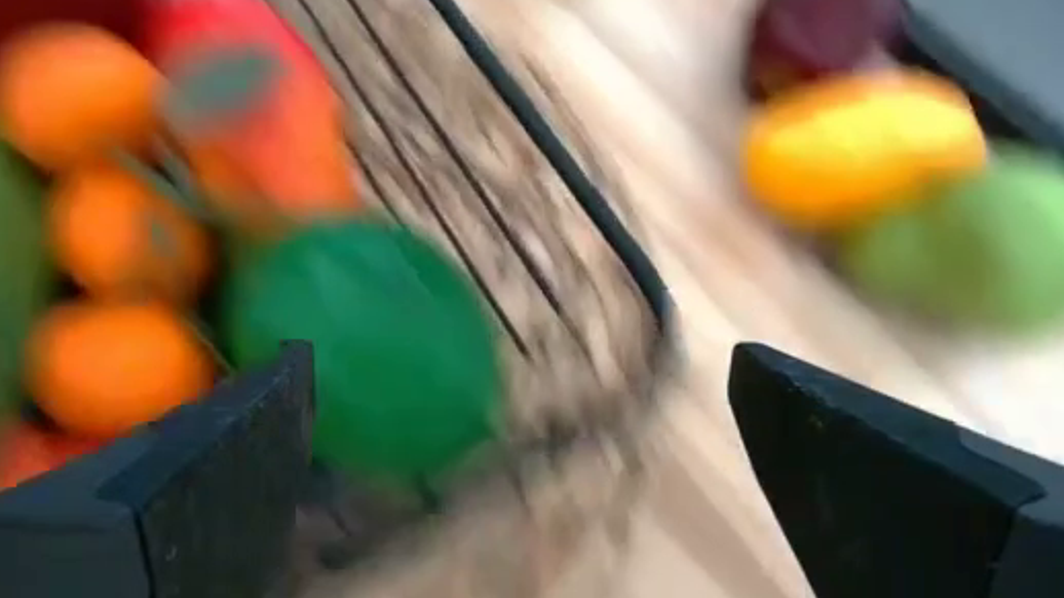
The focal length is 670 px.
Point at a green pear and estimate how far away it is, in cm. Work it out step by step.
Location: (980, 257)
Edges: (939, 191), (1019, 332)
Size in pixels = √((1019 - 939)² + (332 - 191)²) = 162 px
Real size ≈ 6.0 cm
Depth = focal length × real size / size in pixels = 670 × 6.0 / 162 = 24.8 cm
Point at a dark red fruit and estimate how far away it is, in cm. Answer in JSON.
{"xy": [830, 13], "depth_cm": 29.9}
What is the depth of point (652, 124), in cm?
33.1
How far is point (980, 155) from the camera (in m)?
0.285
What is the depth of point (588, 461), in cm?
24.4
